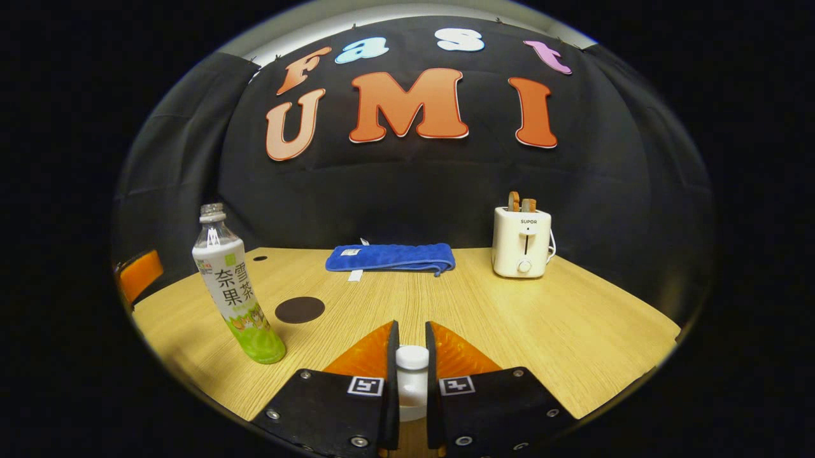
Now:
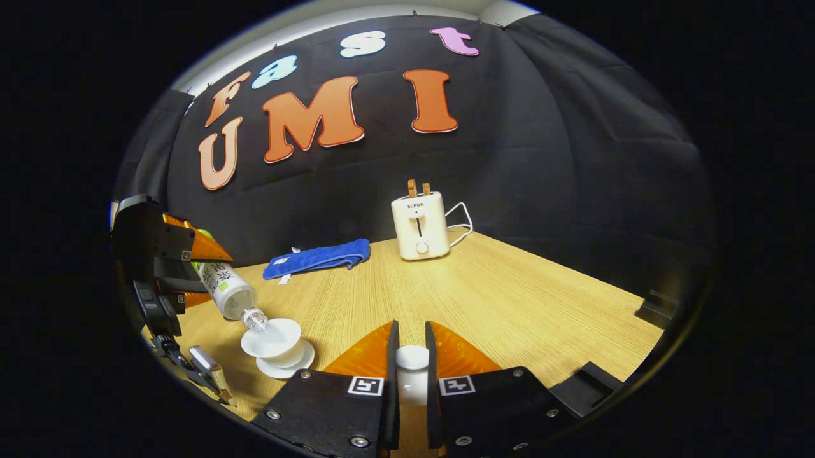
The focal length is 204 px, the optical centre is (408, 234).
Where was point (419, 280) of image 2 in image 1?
[525, 303]
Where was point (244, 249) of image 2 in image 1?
[303, 229]
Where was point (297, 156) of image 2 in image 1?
[388, 141]
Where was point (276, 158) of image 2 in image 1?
[364, 138]
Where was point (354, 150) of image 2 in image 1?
[452, 147]
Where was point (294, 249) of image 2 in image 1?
[363, 241]
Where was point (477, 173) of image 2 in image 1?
[567, 196]
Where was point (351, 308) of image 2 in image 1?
[459, 327]
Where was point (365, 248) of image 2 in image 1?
[450, 254]
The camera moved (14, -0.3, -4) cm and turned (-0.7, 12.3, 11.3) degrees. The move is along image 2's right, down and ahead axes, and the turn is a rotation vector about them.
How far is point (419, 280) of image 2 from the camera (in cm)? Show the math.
Same point in image 1: (525, 303)
Lens distortion: too large to triangulate
Estimated depth ≈ 38.6 cm
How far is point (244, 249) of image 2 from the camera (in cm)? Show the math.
Same point in image 1: (303, 229)
Lens distortion: too large to triangulate
Estimated depth ≈ 64.7 cm
